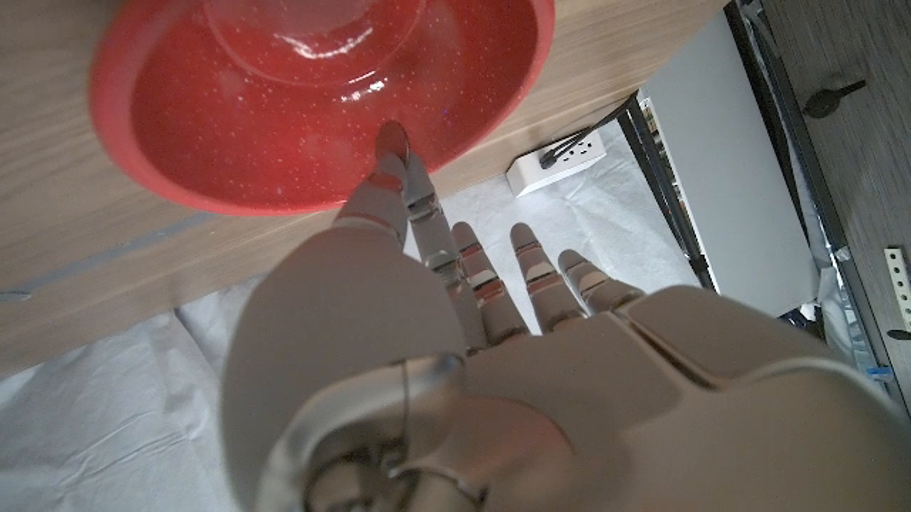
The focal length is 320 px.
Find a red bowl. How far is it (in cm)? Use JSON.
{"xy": [245, 142], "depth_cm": 15.7}
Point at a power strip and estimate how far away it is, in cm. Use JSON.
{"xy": [530, 177], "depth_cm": 50.1}
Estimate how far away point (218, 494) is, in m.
0.509
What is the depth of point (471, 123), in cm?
18.9
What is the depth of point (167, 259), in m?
0.312
